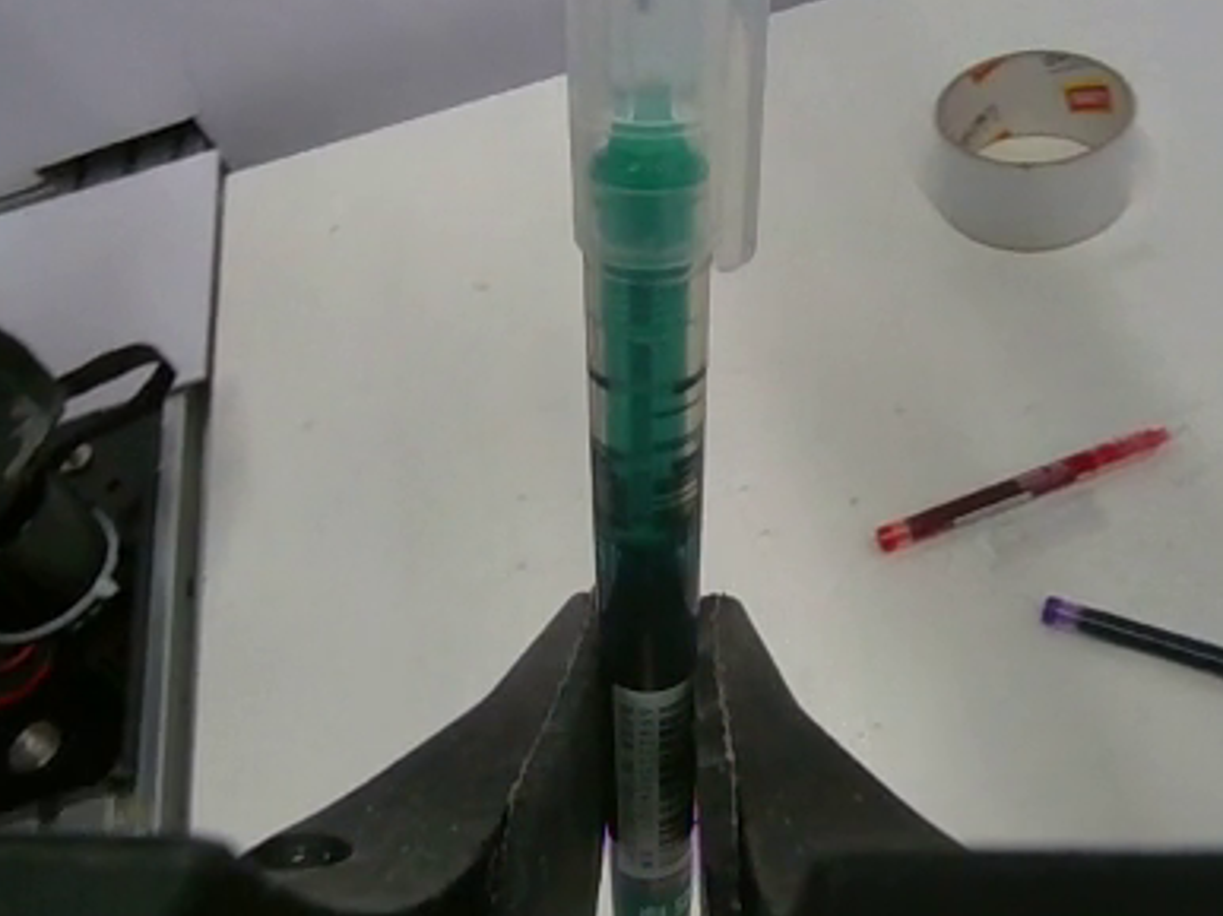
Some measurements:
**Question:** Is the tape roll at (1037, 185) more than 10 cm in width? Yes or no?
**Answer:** No

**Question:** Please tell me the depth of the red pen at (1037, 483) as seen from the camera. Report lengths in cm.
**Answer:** 46.0 cm

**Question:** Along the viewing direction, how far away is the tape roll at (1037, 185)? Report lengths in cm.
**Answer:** 51.3 cm

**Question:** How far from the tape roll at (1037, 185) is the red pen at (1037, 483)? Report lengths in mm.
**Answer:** 135 mm

